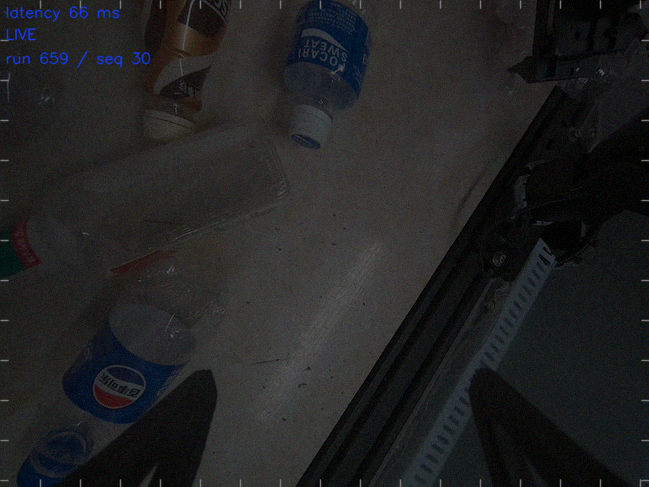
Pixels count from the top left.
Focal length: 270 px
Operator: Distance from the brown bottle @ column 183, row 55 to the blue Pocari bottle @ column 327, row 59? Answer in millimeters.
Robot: approximately 98 millimetres
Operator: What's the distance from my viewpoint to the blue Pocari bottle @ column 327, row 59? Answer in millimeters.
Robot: approximately 187 millimetres
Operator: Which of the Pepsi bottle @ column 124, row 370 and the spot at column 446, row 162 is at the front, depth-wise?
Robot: the Pepsi bottle @ column 124, row 370
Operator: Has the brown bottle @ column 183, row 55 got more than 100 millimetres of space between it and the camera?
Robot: yes
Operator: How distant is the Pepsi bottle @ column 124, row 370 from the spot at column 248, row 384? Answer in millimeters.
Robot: approximately 102 millimetres
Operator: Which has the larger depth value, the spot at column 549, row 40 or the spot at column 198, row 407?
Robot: the spot at column 549, row 40
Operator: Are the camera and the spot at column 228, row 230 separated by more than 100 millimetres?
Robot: yes
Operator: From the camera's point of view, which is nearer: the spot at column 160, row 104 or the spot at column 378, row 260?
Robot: the spot at column 160, row 104
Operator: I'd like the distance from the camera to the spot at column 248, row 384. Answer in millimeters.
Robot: approximately 246 millimetres
